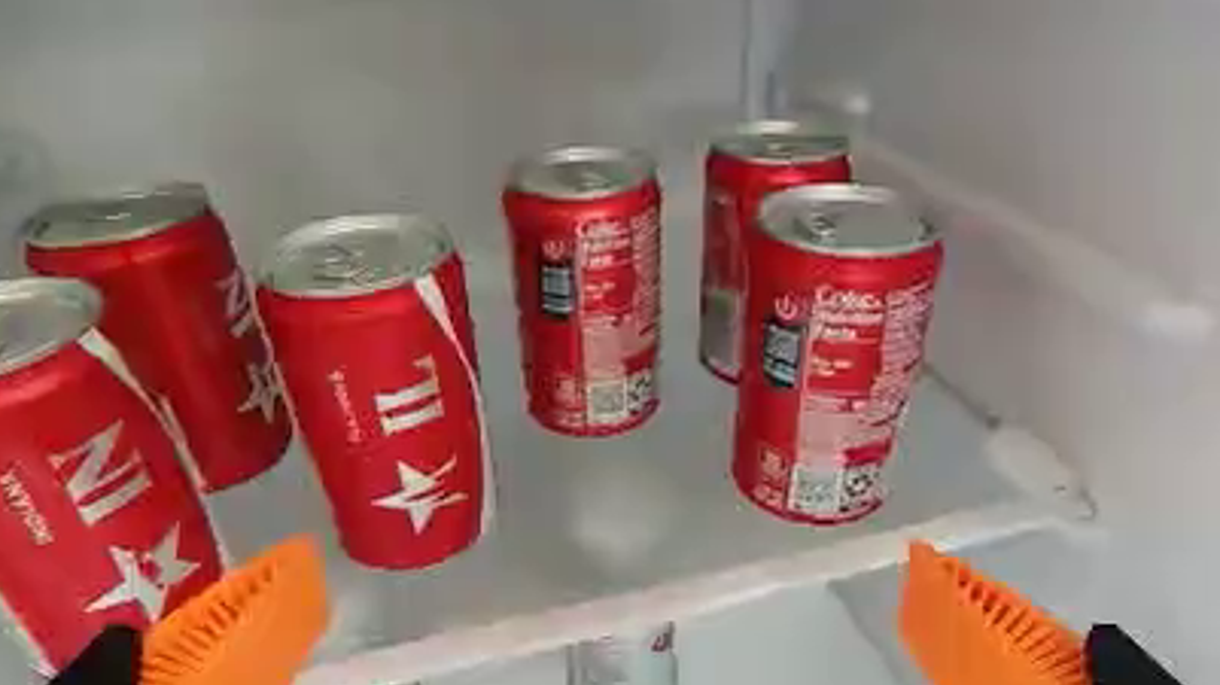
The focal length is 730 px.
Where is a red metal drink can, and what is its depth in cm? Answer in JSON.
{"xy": [847, 263], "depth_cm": 19.8}
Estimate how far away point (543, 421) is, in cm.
29.6
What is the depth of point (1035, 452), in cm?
27.2
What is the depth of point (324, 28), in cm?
34.6
